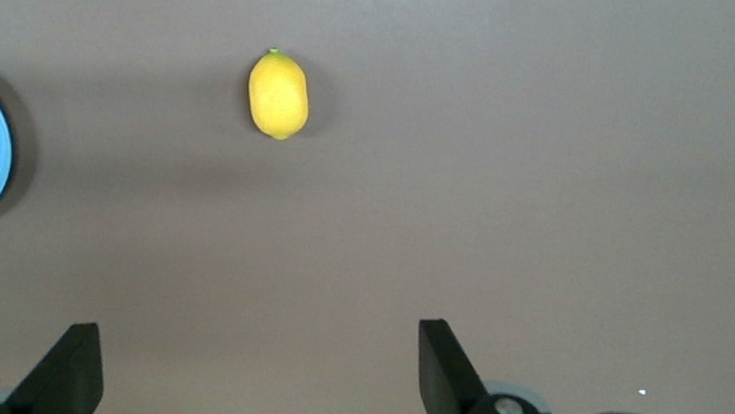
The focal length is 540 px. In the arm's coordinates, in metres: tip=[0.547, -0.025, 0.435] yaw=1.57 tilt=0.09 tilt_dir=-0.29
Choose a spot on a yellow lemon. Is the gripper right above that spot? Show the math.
Yellow lemon: at (280, 100)
Going straight down, the gripper lands at: (291, 113)
Error right in the image ≈ -0.011 m
Error up in the image ≈ 0.014 m
Image right, in the arm's axes = (cos(yaw), sin(yaw)) = (cos(1.57), sin(1.57)) = (0.001, 1.000)
Image up, in the arm's axes = (-sin(yaw), cos(yaw)) = (-1.000, 0.001)
Move = error right * image right + error up * image up = -0.011 * (0.001, 1.000) + 0.014 * (-1.000, 0.001) = (-0.014, -0.011) m
Goal = tip + move = (0.547, -0.025) + (-0.014, -0.011) = (0.533, -0.036) m
Length of the move = sqrt((-0.014)^2 + (-0.011)^2) = 0.018 m
Lined up (within 0.02 m)? 0.018 < 0.02, so yes
